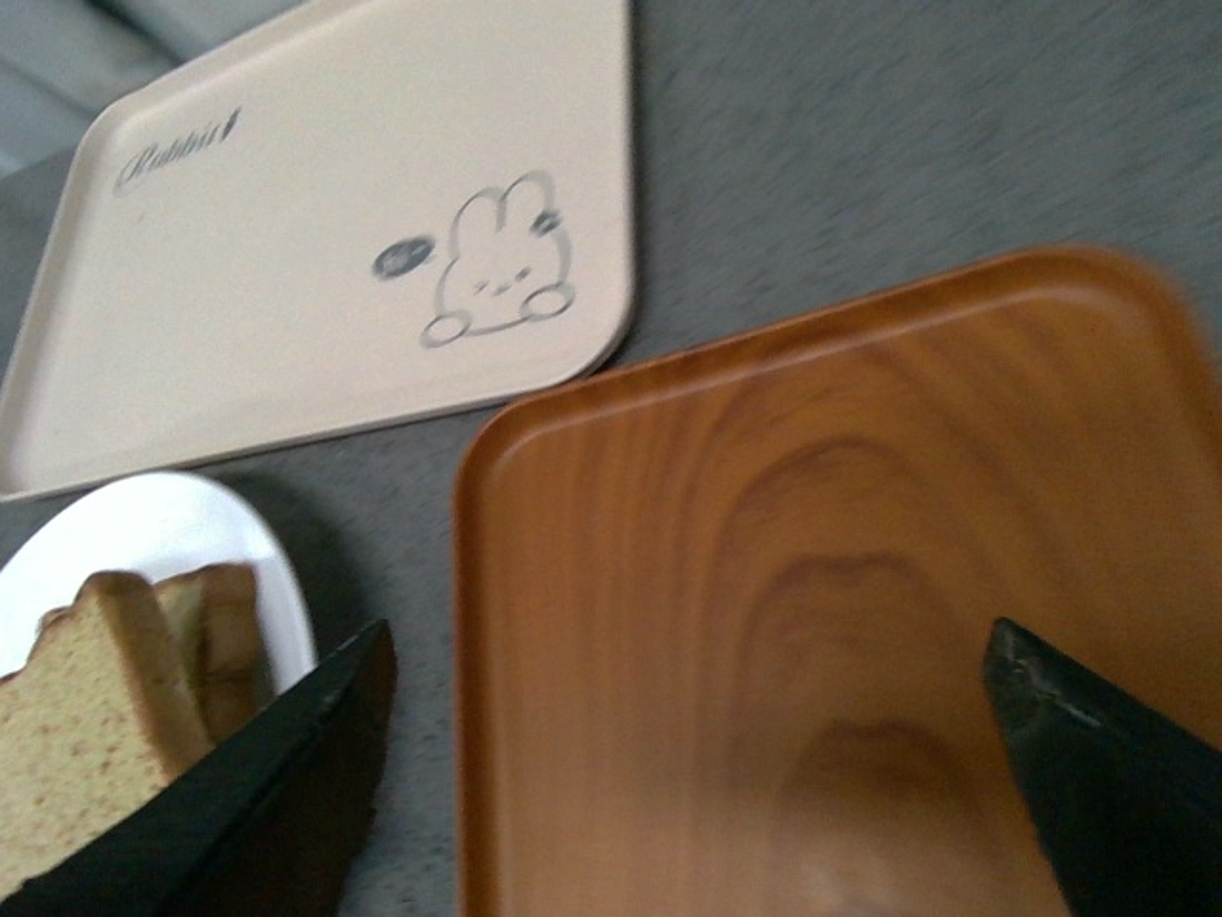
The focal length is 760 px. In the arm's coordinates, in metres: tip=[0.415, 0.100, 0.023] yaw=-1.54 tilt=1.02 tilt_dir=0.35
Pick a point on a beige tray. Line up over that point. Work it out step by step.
Beige tray: pixel (358, 220)
Spot straight below the gripper: (843, 722)
Offset right in the picture: about -0.194 m
Offset up in the picture: about 0.225 m
Picture right, in the arm's axes = (cos(yaw), sin(yaw)) = (cos(-1.54), sin(-1.54)) = (0.031, -1.000)
Picture up, in the arm's axes = (-sin(yaw), cos(yaw)) = (1.000, 0.031)
Move = offset right * picture right + offset up * picture up = -0.194 * (0.031, -1.000) + 0.225 * (1.000, 0.031) = (0.219, 0.201) m
New position = tip + move = (0.415, 0.100) + (0.219, 0.201) = (0.634, 0.301) m
Length of the move = sqrt(0.219^2 + 0.201^2) = 0.297 m
Already lined up (within 0.02 m)? 0.297 >= 0.02, so no
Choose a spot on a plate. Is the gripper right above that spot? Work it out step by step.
Plate: pixel (163, 524)
Spot straight below the gripper: (843, 722)
Offset right in the picture: about -0.251 m
Offset up in the picture: about 0.078 m
Picture right, in the arm's axes = (cos(yaw), sin(yaw)) = (cos(-1.54), sin(-1.54)) = (0.031, -1.000)
Picture up, in the arm's axes = (-sin(yaw), cos(yaw)) = (1.000, 0.031)
Move = offset right * picture right + offset up * picture up = -0.251 * (0.031, -1.000) + 0.078 * (1.000, 0.031) = (0.070, 0.253) m
New position = tip + move = (0.415, 0.100) + (0.070, 0.253) = (0.485, 0.353) m
Length of the move = sqrt(0.070^2 + 0.253^2) = 0.263 m
Lined up (within 0.02 m)? 0.263 >= 0.02, so no
